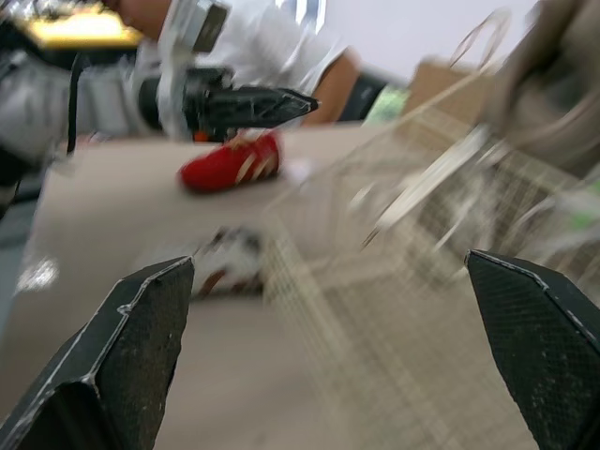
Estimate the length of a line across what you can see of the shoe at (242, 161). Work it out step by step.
Actual size ≈ 14.4 cm
Endpoints: (180, 178), (280, 152)
Size in the image = √((280 − 180)² + (178 − 152)²) = 103 px
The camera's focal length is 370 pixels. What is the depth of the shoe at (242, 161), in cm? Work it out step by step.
Distance from the camera = focal length × actual size ÷ size in the image = 370 × 14.4 ÷ 103 = 51.7 cm
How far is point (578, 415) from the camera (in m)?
0.06
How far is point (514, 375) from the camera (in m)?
0.08
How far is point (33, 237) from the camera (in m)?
0.42
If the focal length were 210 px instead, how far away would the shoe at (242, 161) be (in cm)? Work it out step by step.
Distance from the camera = focal length × actual size ÷ size in the image = 210 × 14.4 ÷ 103 = 29.4 cm
